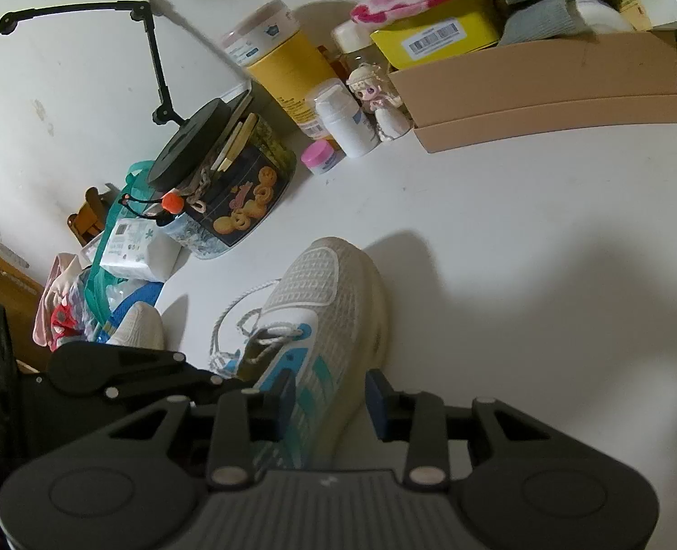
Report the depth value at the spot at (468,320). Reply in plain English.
It's about 21.5 cm away.
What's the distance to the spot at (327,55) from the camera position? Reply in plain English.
The spot at (327,55) sits about 38.1 cm away.
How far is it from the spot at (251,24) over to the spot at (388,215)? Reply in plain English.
About 26.7 cm apart.
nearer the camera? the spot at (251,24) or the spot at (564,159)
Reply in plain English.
The spot at (564,159) is the nearer one.
